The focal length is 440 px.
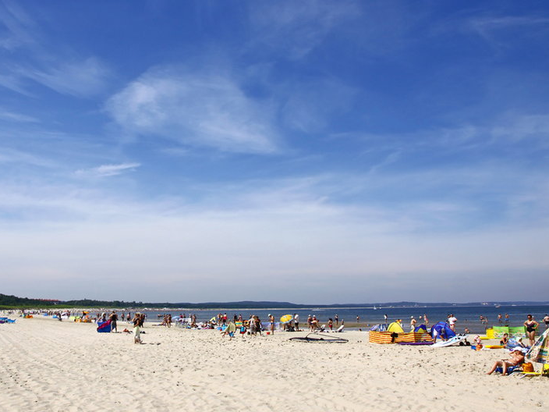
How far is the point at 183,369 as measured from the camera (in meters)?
12.3

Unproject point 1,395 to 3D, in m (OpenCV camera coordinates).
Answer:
(-5.47, 3.79, 8.84)

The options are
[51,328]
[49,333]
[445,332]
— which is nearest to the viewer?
[445,332]

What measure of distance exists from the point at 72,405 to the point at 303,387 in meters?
4.89

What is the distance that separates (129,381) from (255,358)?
5376mm

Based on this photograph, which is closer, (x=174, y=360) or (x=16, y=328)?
(x=174, y=360)

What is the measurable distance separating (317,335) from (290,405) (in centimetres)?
1813

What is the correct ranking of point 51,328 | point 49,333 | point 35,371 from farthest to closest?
point 51,328 > point 49,333 > point 35,371

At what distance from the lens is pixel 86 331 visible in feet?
98.3

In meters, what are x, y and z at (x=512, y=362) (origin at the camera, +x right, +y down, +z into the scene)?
(6.31, 4.15, 11.69)

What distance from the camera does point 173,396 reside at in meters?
9.00

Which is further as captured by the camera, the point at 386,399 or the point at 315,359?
the point at 315,359

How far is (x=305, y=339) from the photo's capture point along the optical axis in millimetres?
23104

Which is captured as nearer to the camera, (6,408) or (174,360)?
(6,408)

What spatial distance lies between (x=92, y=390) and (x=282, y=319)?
2453 cm

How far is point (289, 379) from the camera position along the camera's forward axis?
11.2 meters

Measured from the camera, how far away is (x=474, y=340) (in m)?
21.9

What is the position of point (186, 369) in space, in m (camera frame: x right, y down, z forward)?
(-2.45, 4.56, 12.31)

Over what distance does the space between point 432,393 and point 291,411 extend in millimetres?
3442

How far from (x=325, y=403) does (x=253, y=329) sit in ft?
61.9

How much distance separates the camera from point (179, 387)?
9.88 meters

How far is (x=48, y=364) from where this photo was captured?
13.3 m

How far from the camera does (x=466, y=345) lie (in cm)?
1992
